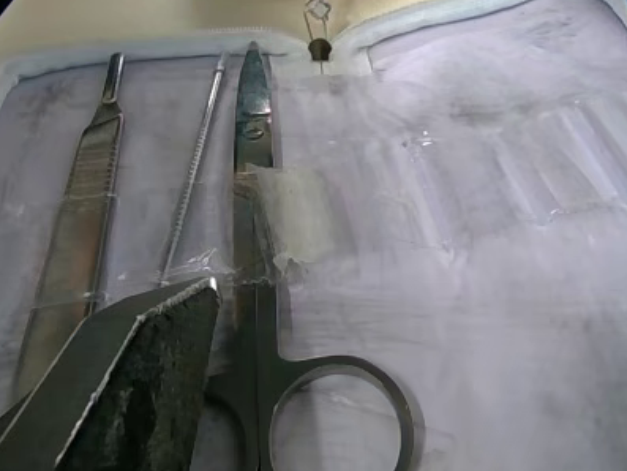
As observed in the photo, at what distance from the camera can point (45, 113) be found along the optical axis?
0.160 metres

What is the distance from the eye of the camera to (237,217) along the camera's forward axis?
12.5 cm

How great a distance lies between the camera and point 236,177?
5.24 inches

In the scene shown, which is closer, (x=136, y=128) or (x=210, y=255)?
(x=210, y=255)

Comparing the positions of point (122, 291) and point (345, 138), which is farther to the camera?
point (345, 138)

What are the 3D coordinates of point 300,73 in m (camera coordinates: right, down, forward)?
(-0.003, -0.042, 0.164)

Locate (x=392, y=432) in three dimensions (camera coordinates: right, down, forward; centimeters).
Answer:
(1.2, 2.9, 9.1)

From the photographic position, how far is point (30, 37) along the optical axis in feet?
0.681

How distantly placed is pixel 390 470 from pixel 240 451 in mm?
22

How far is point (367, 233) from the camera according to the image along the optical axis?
0.118 meters

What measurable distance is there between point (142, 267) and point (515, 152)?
0.260ft

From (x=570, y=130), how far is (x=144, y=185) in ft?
0.303

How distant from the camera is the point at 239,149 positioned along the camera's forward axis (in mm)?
141

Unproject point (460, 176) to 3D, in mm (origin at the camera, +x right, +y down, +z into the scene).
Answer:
(31, -12, 128)

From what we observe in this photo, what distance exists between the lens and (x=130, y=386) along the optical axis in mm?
70

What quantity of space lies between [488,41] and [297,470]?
0.415 feet

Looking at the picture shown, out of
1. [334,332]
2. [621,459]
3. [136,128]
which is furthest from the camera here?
[136,128]

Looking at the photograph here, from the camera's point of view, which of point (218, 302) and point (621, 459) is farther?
point (218, 302)

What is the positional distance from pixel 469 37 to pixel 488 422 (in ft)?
0.387

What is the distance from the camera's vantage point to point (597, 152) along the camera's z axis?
12.6 centimetres

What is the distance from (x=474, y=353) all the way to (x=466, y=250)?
0.89 inches

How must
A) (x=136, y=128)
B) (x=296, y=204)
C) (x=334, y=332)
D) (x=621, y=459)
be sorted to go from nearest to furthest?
(x=621, y=459) < (x=334, y=332) < (x=296, y=204) < (x=136, y=128)

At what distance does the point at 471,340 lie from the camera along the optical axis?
0.099 metres
